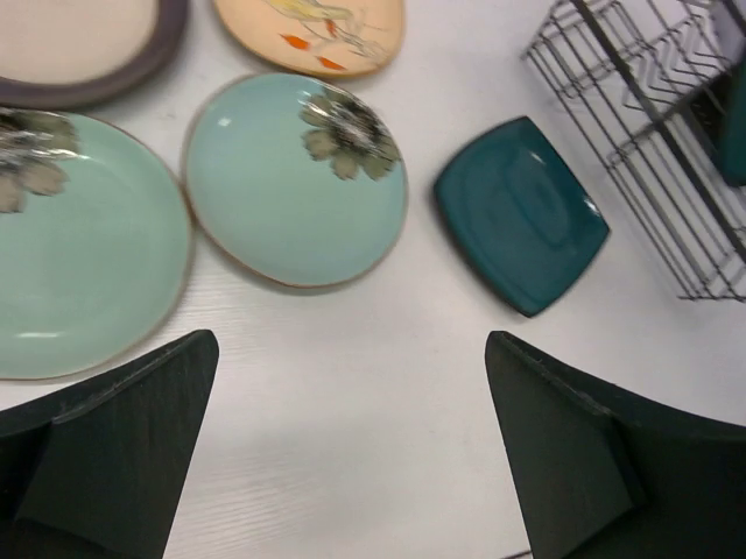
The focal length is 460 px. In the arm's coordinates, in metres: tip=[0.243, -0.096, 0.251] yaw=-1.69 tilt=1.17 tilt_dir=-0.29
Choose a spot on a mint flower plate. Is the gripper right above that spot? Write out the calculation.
Mint flower plate: pixel (297, 181)
Going straight down, the gripper lands at: (251, 376)
Error right in the picture ≈ 0.029 m
Error up in the picture ≈ 0.173 m
Picture right, in the arm's axes = (cos(yaw), sin(yaw)) = (cos(-1.69), sin(-1.69)) = (-0.119, -0.993)
Picture up, in the arm's axes = (-sin(yaw), cos(yaw)) = (0.993, -0.119)
Move = error right × picture right + error up × picture up = 0.029 × (-0.119, -0.993) + 0.173 × (0.993, -0.119) = (0.168, -0.049) m
New position = tip + move = (0.243, -0.096) + (0.168, -0.049) = (0.411, -0.145) m
Distance to move = √(0.168² + (-0.049)²) = 0.175 m
Lined up (within 0.02 m)? 0.175 ≥ 0.02, so no
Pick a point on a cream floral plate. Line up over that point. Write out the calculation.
Cream floral plate: pixel (315, 29)
Going straight down, the gripper lands at: (251, 376)
Error right in the picture ≈ 0.036 m
Error up in the picture ≈ 0.335 m
Picture right, in the arm's axes = (cos(yaw), sin(yaw)) = (cos(-1.69), sin(-1.69)) = (-0.119, -0.993)
Picture up, in the arm's axes = (-sin(yaw), cos(yaw)) = (0.993, -0.119)
Move = error right × picture right + error up × picture up = 0.036 × (-0.119, -0.993) + 0.335 × (0.993, -0.119) = (0.328, -0.076) m
New position = tip + move = (0.243, -0.096) + (0.328, -0.076) = (0.571, -0.172) m
Distance to move = √(0.328² + (-0.076)²) = 0.337 m
Lined up to begin with (within 0.02 m)? 0.337 ≥ 0.02, so no
